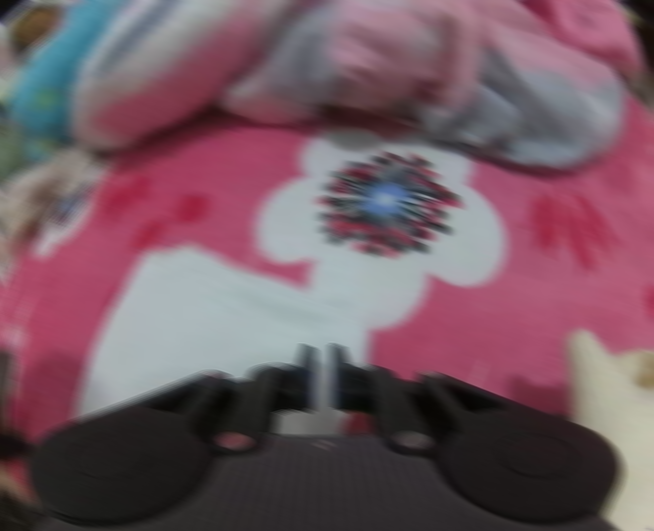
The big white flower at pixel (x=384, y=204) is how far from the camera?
263 mm
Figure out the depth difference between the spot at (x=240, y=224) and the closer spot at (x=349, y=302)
61 mm
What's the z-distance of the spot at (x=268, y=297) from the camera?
244 mm
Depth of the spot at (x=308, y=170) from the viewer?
302 mm
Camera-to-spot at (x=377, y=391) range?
80 mm
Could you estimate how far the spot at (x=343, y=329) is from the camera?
219 mm
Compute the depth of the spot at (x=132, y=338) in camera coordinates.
251 mm
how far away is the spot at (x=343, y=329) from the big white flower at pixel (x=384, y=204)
119 mm
